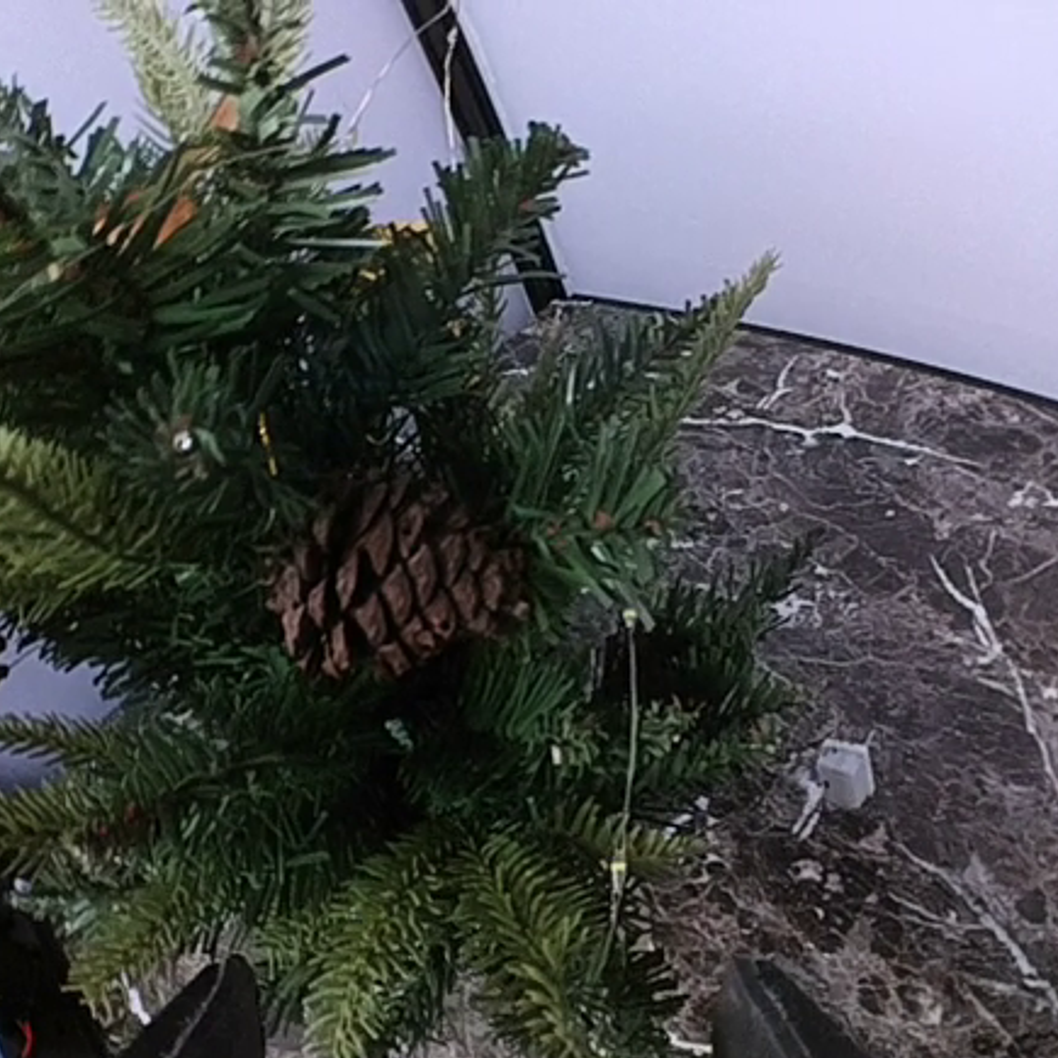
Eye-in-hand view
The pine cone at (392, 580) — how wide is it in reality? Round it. approximately 4 cm
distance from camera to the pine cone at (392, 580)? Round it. approximately 14 cm
